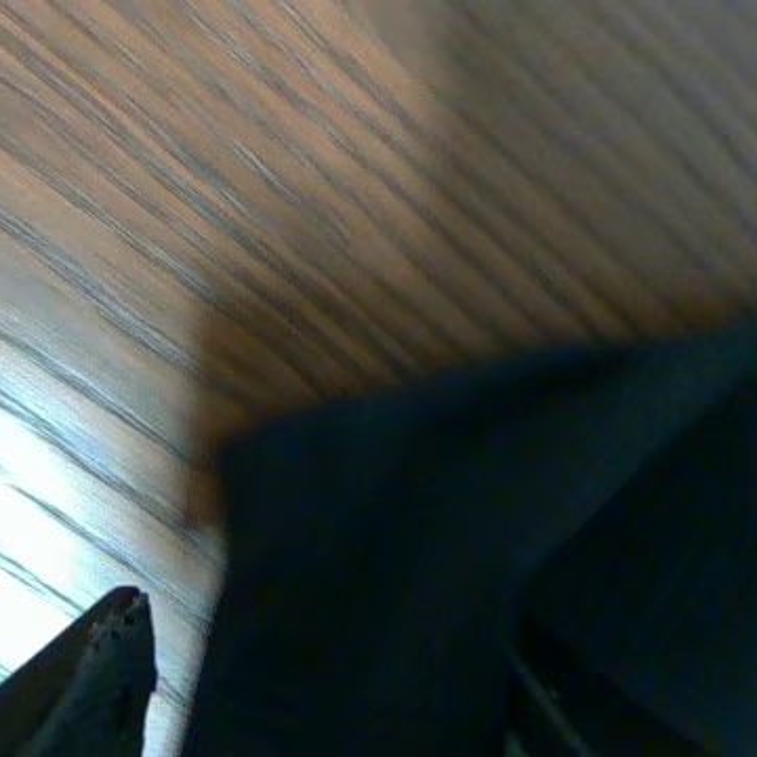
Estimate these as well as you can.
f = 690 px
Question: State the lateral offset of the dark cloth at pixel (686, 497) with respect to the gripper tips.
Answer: 6.9 cm to the right

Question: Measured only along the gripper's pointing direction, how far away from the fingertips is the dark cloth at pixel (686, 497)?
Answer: 2.9 cm

